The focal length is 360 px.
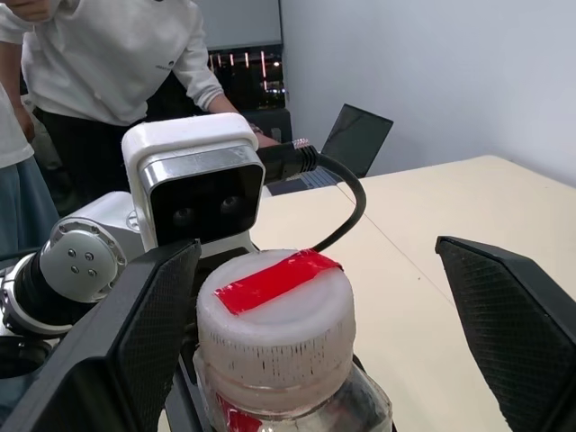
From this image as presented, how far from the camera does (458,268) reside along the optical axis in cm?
9.2

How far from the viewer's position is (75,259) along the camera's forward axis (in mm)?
211

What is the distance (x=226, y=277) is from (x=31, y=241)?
97.8 centimetres

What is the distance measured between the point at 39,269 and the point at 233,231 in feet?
0.54

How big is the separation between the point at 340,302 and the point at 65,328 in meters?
0.24

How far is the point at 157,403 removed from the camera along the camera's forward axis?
0.229ft

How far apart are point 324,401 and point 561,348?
4.9 centimetres

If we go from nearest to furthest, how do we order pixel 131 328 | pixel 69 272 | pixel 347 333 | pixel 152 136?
1. pixel 131 328
2. pixel 347 333
3. pixel 152 136
4. pixel 69 272

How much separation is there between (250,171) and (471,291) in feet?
0.24

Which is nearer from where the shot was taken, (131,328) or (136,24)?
(131,328)

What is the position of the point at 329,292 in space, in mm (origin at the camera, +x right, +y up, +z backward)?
(11, -19, -87)

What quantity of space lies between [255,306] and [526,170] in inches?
30.98

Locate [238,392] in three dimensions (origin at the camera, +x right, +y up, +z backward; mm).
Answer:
(-10, -40, -81)

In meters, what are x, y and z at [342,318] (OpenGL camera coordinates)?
(0.014, -0.024, -0.083)

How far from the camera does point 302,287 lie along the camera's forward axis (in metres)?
0.09

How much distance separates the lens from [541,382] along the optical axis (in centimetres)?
6.3

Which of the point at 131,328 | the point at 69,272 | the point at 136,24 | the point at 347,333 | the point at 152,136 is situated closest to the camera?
the point at 131,328

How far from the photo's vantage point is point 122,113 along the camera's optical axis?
104.7 cm

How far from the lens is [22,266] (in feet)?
0.81

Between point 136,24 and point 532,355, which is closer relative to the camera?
point 532,355

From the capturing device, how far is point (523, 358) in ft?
0.22

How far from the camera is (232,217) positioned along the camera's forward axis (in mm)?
132

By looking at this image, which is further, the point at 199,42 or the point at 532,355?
the point at 199,42
